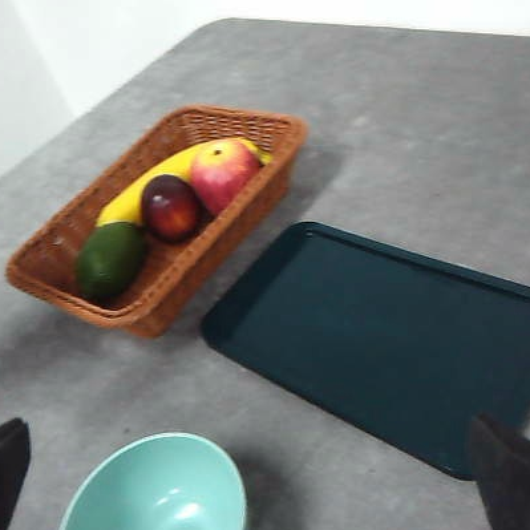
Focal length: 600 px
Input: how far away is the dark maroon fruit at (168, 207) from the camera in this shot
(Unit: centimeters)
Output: 56.7 centimeters
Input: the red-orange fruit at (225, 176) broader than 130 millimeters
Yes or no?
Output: no
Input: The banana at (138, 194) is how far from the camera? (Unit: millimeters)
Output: 608 millimeters
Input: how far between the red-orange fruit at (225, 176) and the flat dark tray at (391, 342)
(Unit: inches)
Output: 8.9 inches
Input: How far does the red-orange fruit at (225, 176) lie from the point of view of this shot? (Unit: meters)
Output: 0.566 meters
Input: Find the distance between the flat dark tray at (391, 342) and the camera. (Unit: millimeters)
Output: 460 millimeters
